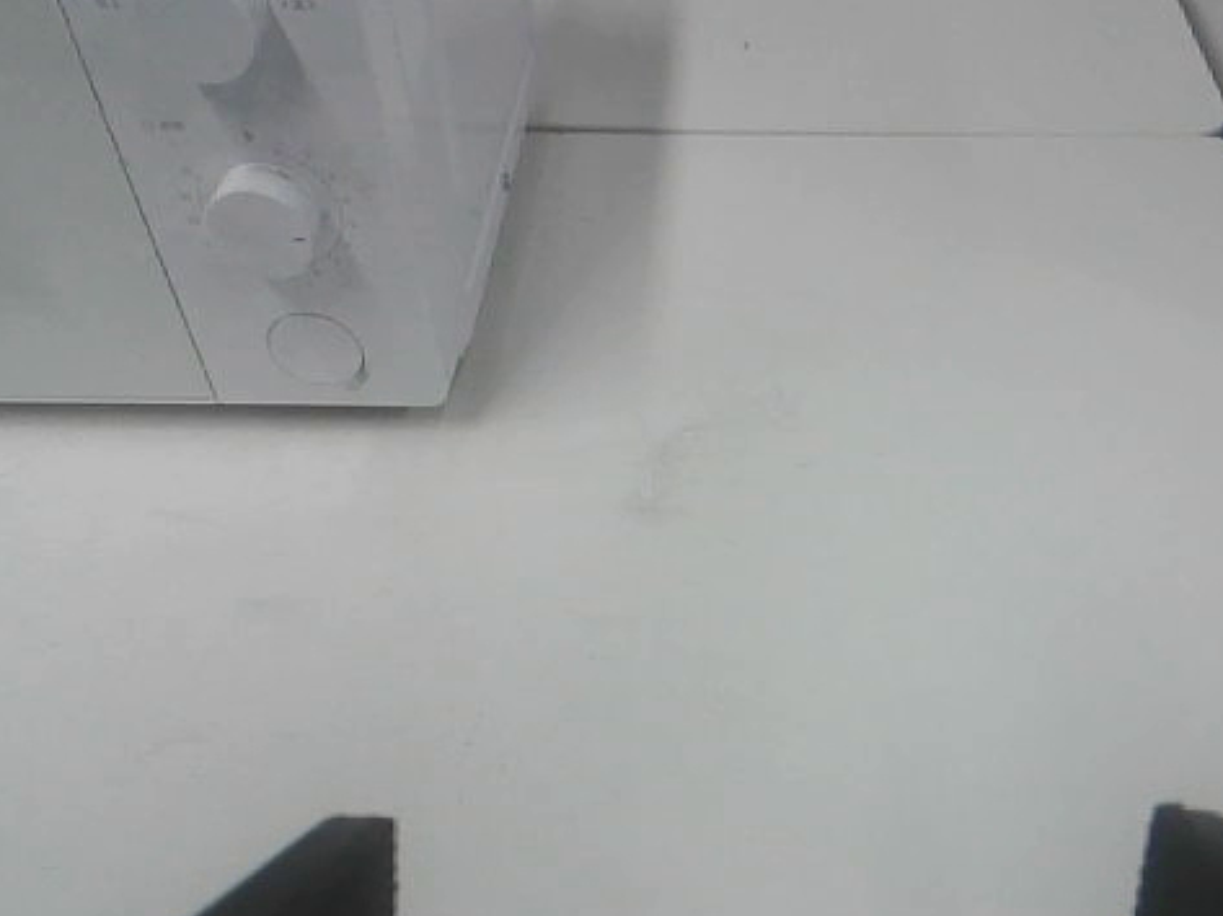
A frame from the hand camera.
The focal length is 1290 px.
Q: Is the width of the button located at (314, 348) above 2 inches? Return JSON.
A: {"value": false}
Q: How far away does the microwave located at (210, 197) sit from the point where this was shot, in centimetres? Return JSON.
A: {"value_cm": 45.4}
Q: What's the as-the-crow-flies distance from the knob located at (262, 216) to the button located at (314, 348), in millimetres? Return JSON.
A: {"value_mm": 70}
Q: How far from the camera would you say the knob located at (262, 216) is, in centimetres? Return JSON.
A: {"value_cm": 44.1}
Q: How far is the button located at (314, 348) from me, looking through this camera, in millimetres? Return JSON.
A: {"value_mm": 502}
